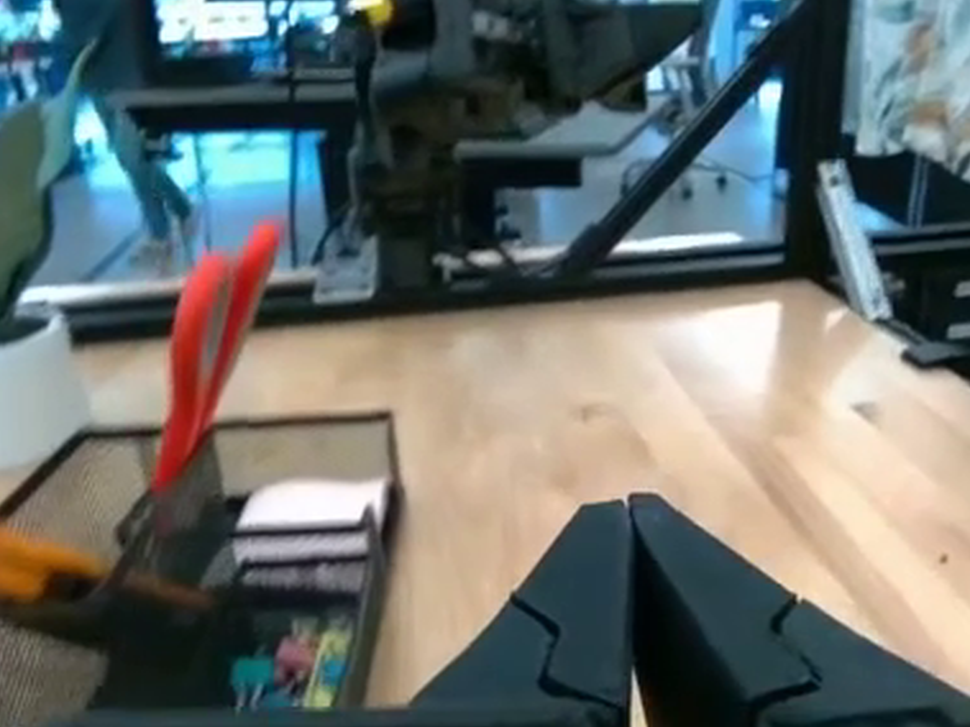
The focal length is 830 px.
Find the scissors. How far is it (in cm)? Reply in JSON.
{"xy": [223, 282], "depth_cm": 26.7}
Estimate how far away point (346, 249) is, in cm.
82.7
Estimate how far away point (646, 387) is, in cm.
56.7
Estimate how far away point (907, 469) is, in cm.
45.8
